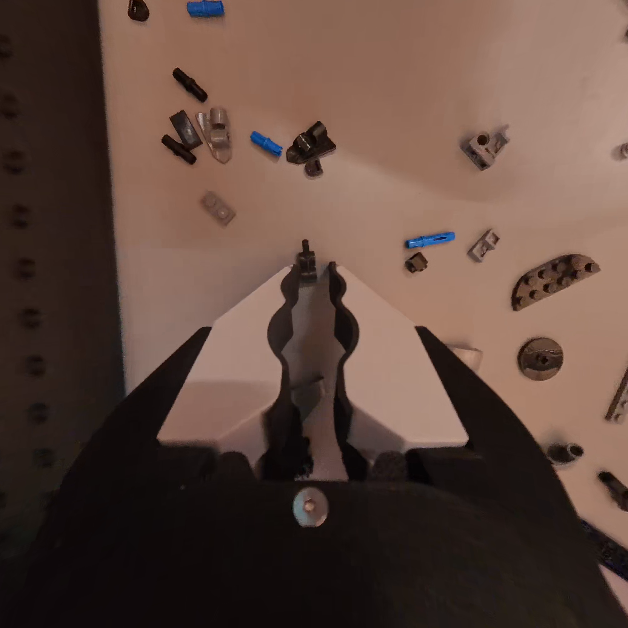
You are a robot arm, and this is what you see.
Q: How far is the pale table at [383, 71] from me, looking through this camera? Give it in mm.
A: 139 mm
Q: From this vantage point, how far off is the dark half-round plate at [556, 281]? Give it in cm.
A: 15.9 cm
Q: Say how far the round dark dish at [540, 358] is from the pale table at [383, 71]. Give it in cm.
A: 16.7 cm
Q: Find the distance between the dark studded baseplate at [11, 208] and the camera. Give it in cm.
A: 12.4 cm
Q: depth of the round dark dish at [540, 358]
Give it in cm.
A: 16.5 cm
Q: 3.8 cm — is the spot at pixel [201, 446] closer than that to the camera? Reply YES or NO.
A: NO
